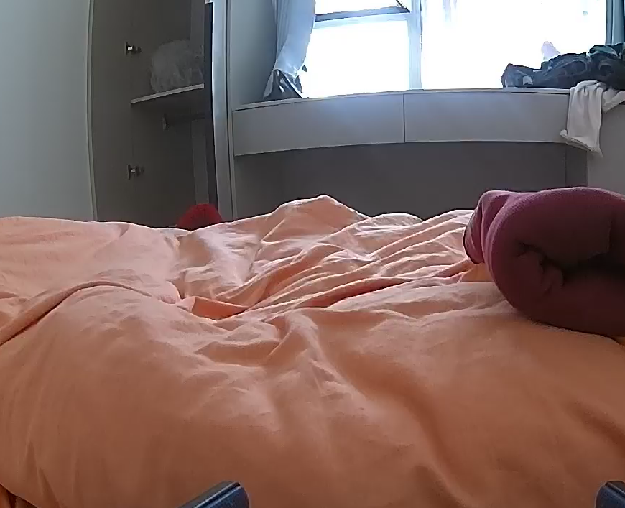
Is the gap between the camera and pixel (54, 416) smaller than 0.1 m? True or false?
false

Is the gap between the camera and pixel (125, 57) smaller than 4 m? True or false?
true

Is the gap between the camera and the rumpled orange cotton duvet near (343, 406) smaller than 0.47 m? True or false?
true

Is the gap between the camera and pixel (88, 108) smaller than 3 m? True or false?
true

